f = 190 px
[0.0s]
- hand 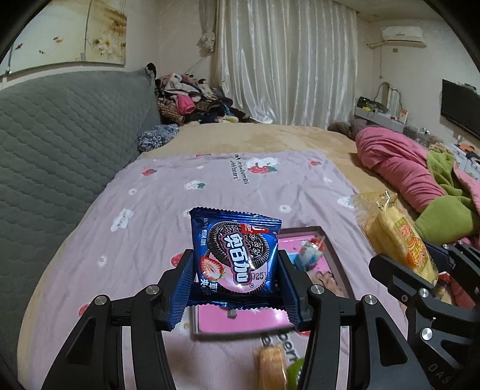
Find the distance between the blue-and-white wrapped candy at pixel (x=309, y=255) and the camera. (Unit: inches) 13.8 inches.
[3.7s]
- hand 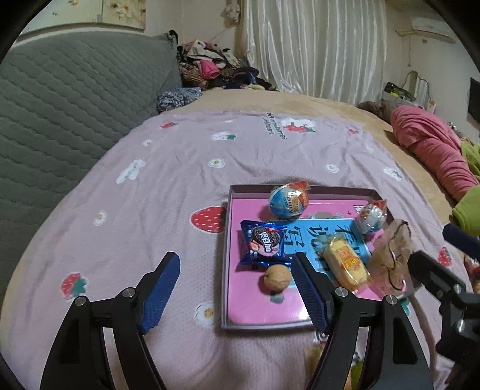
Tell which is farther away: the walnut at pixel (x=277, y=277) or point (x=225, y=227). Point (x=225, y=227).
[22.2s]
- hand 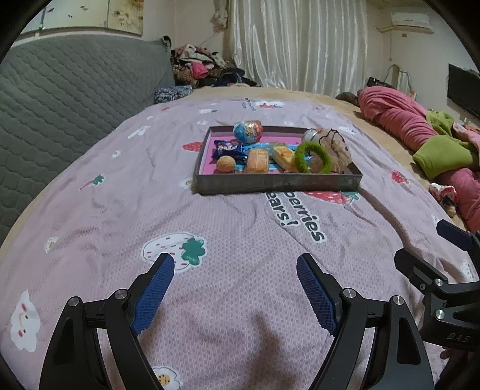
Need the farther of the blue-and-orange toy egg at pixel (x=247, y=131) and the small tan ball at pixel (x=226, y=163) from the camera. The blue-and-orange toy egg.
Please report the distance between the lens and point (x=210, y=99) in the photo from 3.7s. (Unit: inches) 40.0 inches.
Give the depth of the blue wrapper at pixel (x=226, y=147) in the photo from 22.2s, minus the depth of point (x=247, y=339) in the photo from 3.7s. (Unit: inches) 7.4 inches.
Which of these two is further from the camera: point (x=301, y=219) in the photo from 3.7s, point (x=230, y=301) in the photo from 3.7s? Point (x=301, y=219) in the photo from 3.7s.
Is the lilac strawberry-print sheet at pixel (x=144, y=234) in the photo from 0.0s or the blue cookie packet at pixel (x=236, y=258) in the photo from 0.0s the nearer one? The blue cookie packet.
